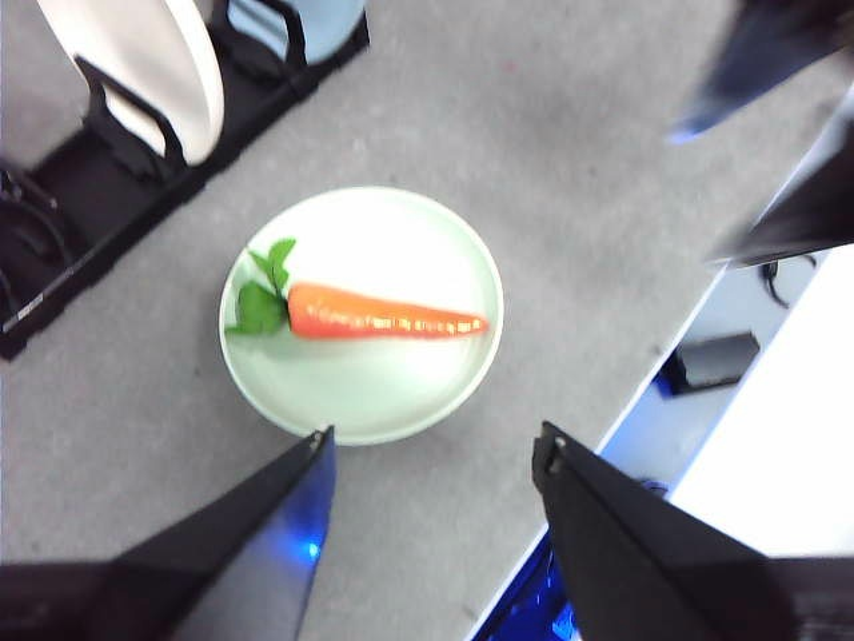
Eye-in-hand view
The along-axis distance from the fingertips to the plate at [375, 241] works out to 35.5 cm.
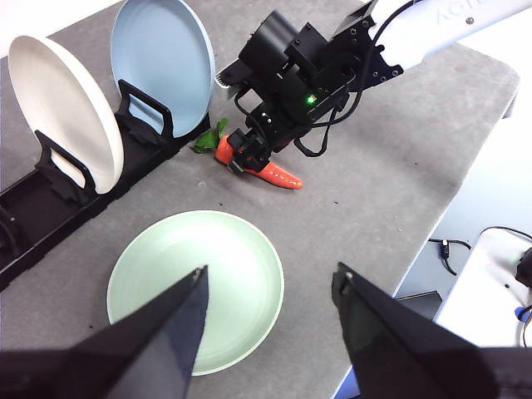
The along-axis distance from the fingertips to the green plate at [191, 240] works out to 32.9 cm.
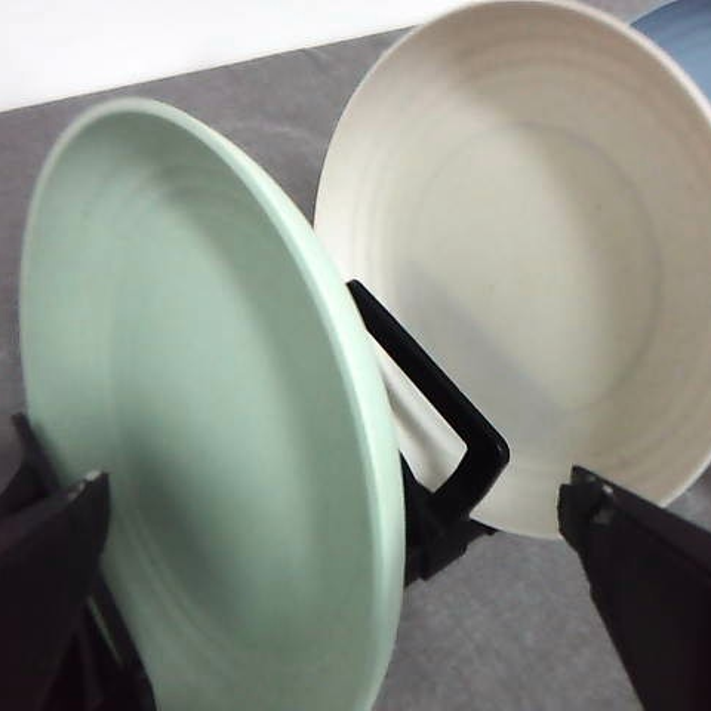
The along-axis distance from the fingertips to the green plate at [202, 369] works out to 9.4 cm.
